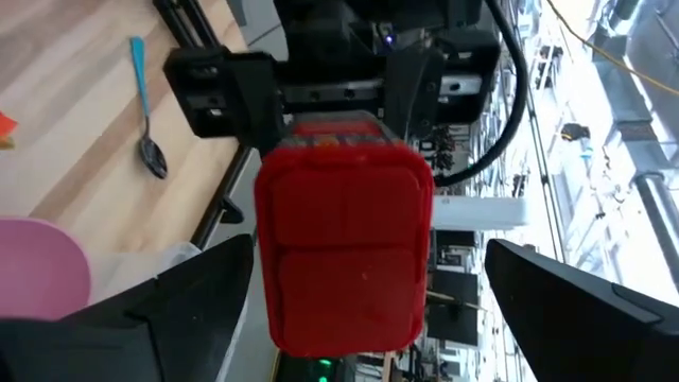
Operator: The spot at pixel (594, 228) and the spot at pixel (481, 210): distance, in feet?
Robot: 4.0 feet
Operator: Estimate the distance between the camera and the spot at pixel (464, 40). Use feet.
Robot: 0.6 feet
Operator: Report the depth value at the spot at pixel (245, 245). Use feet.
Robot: 0.3 feet
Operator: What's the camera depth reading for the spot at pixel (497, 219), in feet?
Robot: 14.5 feet
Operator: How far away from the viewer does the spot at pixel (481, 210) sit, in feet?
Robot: 14.7 feet
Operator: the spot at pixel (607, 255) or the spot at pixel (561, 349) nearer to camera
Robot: the spot at pixel (561, 349)
